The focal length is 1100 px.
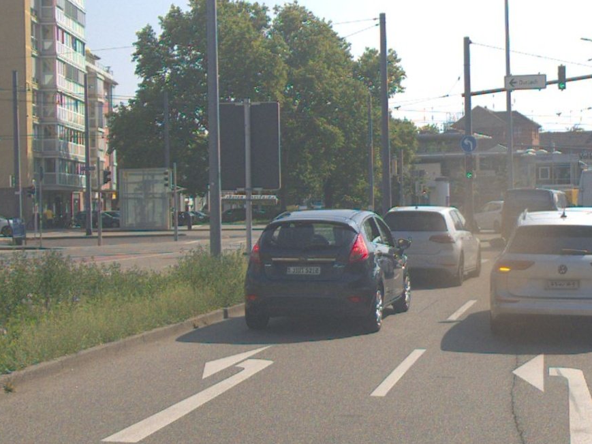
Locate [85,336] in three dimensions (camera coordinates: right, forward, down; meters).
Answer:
(-2.04, 10.86, 1.05)

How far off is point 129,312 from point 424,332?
3528 mm

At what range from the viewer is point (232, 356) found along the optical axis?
11290 mm

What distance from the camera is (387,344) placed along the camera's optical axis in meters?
12.0

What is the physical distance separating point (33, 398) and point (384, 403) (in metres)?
2.79

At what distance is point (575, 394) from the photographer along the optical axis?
29.4 feet

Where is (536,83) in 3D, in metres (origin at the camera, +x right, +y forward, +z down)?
(8.69, 39.24, -4.77)

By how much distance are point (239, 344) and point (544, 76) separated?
2911cm

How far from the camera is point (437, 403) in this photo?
8557 millimetres

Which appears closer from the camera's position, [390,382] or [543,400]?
[543,400]

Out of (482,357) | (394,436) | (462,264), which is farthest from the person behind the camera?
(462,264)

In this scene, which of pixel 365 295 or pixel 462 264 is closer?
pixel 365 295

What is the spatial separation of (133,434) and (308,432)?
46.5 inches

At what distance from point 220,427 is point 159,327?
5.34 metres

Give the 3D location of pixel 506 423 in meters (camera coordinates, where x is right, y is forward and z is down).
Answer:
(1.51, 7.84, 1.38)

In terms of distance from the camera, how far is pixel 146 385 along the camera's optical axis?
31.2 ft

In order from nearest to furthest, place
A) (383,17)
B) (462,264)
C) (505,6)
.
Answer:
(462,264) < (383,17) < (505,6)

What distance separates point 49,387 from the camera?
9.39 m

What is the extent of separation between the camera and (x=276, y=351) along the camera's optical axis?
1154cm

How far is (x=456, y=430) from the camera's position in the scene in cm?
757

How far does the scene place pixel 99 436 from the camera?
7491mm

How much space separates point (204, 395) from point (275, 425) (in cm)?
132

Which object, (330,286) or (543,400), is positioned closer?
(543,400)
